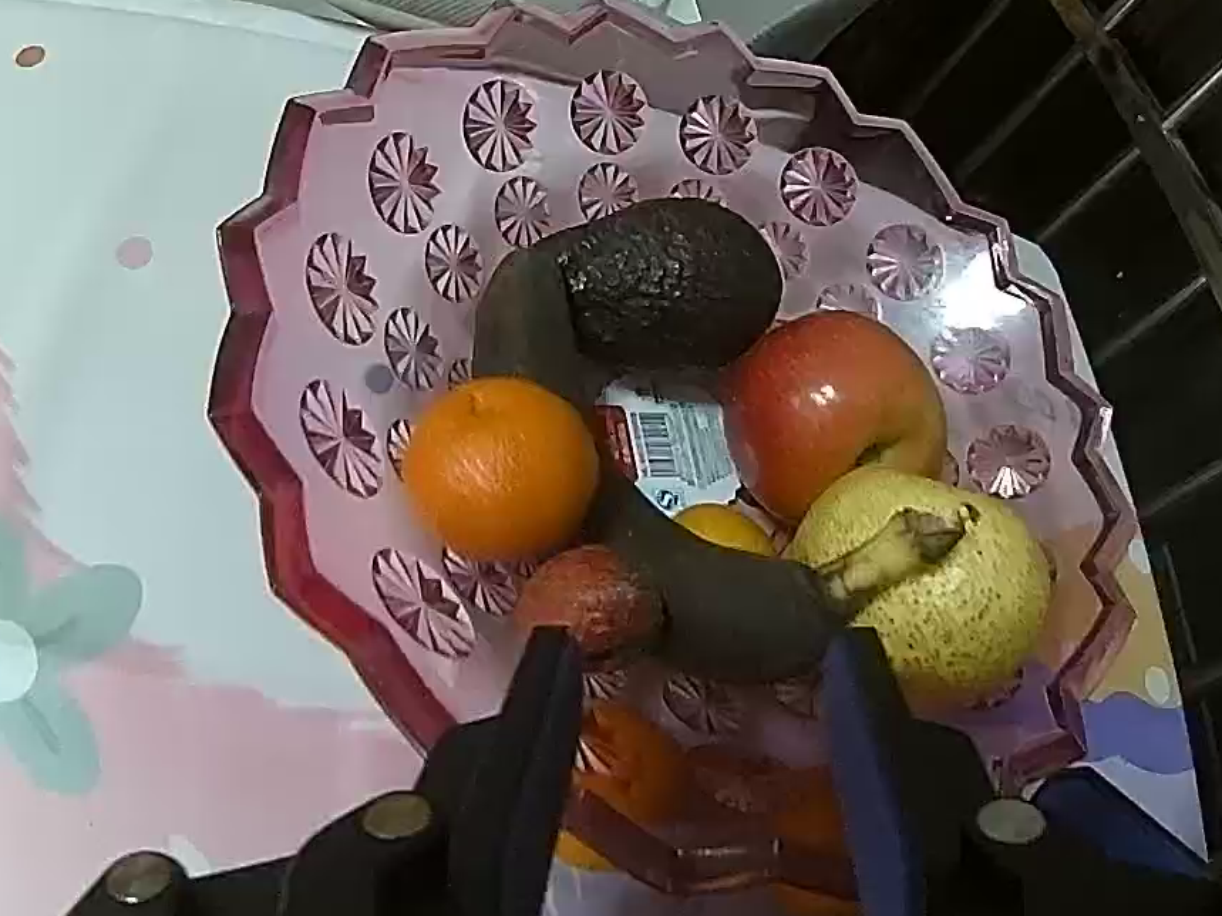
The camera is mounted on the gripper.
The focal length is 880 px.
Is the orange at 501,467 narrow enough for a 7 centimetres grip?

yep

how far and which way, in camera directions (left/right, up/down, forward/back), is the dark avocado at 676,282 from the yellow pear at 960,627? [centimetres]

left by 6.5 centimetres / up by 8.7 centimetres / forward by 6.1 centimetres

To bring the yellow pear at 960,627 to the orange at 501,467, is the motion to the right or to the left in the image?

left

